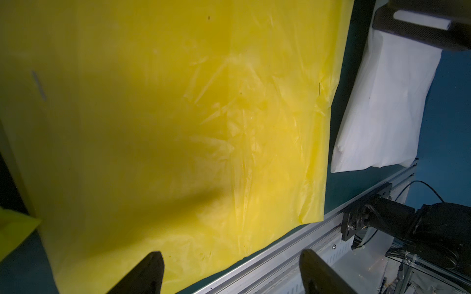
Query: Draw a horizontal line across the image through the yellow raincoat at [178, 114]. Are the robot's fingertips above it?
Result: No.
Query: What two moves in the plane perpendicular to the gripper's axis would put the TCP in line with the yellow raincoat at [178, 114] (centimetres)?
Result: Go 3.7 cm left and 5.8 cm up.
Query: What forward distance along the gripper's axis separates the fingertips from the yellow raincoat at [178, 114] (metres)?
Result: 0.046 m along the approach axis.
